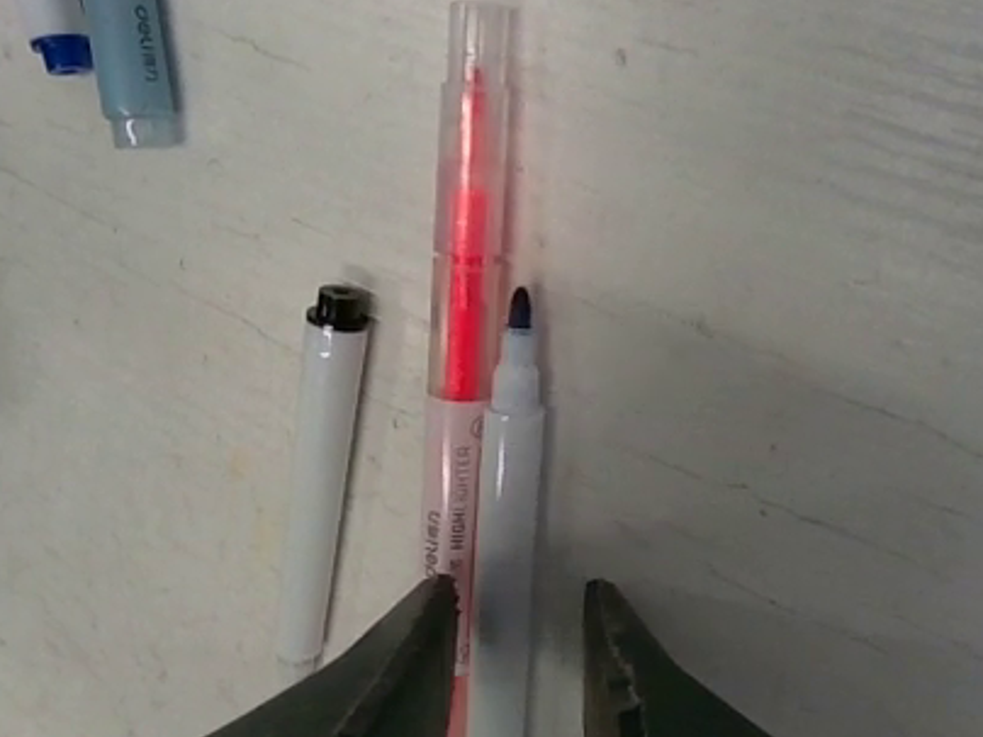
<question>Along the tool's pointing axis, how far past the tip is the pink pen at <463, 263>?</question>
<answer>3.0 cm</answer>
